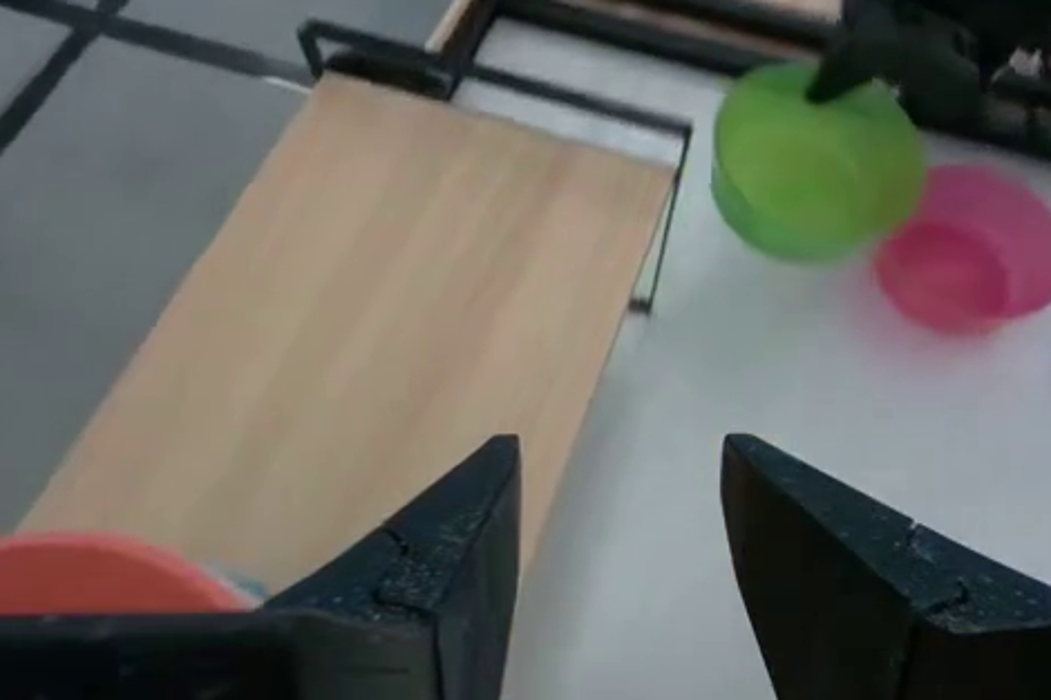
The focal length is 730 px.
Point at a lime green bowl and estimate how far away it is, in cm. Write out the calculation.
Position in the image: (821, 166)
Opposite edges: (714, 163), (924, 163)
Size in pixels = 924 − 714 = 210 px
Actual size ≈ 11.8 cm
Distance = focal length × actual size / size in pixels = 730 × 11.8 / 210 = 41.0 cm
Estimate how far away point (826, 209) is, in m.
0.411
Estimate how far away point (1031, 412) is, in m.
0.462
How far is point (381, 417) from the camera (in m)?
0.308
